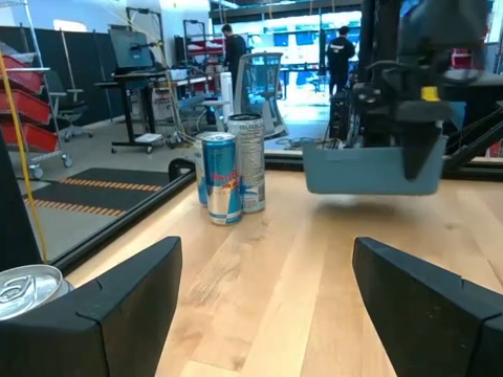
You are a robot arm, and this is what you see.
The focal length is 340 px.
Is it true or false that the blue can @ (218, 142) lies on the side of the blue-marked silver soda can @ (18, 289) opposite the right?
false
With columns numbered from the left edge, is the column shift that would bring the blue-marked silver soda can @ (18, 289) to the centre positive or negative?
positive
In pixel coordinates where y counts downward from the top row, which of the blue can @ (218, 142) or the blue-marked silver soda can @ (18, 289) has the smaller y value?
the blue can
